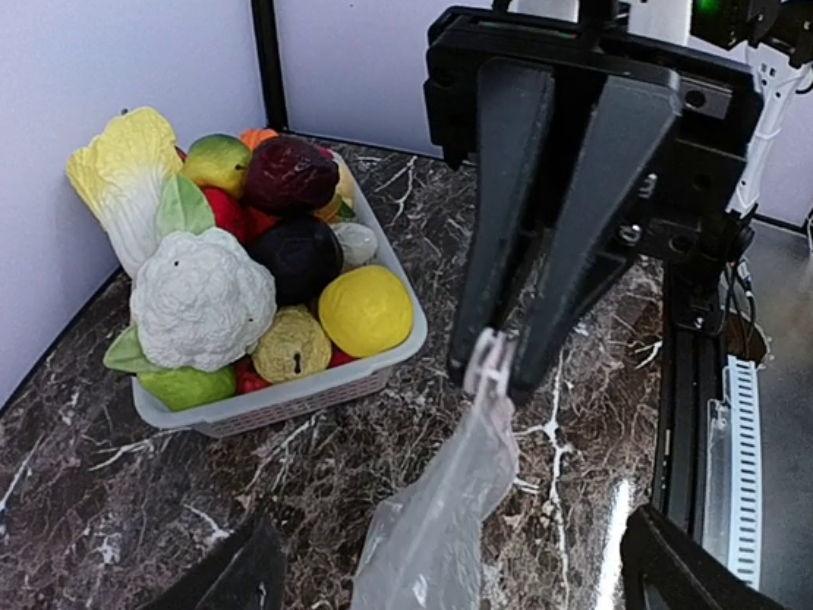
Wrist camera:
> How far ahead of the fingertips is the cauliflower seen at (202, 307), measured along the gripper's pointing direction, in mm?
228 mm
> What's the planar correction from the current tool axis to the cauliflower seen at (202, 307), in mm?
175 mm left, then 69 mm down
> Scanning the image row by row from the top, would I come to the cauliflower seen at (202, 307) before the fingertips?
yes
